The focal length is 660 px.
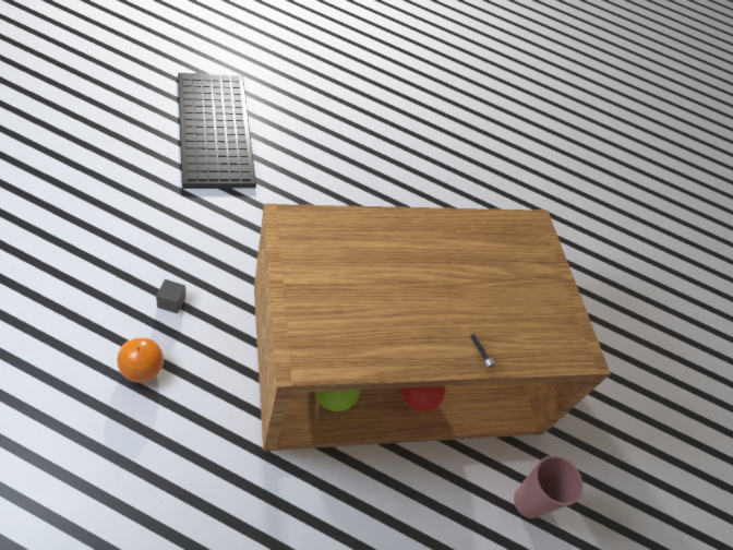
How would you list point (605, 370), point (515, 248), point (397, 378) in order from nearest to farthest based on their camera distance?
point (397, 378) → point (605, 370) → point (515, 248)

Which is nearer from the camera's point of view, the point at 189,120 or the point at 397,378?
the point at 397,378

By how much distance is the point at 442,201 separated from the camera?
1270 millimetres

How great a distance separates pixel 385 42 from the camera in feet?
5.02

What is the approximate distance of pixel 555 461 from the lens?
90.2 centimetres

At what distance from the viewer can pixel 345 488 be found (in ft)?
2.99

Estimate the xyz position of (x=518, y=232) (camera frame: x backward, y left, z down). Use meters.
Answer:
(-0.971, -0.223, -0.062)

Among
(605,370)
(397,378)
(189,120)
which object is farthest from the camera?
(189,120)

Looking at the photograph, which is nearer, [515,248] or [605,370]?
[605,370]

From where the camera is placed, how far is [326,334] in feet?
2.64

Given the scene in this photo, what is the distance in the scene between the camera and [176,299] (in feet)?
3.24

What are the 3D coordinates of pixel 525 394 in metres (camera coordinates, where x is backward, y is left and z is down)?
(-1.039, -0.249, 0.187)

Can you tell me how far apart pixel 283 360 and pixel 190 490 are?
248mm

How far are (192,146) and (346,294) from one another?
1.721 ft

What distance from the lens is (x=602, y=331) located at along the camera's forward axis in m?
1.17

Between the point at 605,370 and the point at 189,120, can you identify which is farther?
the point at 189,120

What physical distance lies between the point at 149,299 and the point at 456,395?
0.50 meters

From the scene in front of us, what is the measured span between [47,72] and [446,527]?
1090mm

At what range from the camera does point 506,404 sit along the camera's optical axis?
1.02 metres

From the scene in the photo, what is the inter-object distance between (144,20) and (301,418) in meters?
0.96

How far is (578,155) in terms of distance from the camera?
1432 mm

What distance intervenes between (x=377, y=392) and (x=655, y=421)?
464mm

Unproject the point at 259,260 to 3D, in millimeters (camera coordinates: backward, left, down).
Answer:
(-978, 160, -22)
